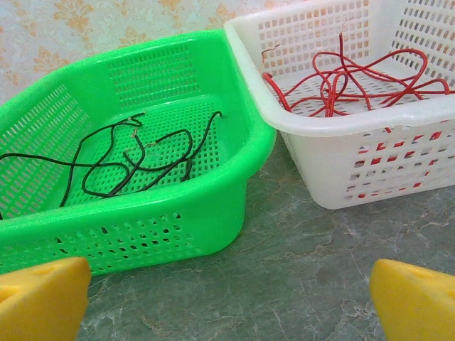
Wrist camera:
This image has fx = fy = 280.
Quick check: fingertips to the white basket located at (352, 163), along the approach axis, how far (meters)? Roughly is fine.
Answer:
0.08 m.
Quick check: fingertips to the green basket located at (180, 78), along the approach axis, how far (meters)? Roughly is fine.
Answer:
0.39 m.
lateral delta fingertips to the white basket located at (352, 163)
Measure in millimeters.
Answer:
74 mm to the right.
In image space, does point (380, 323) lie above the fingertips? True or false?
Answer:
False.
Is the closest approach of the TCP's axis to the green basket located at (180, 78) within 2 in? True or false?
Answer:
False.
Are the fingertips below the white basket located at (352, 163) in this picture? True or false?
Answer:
True.
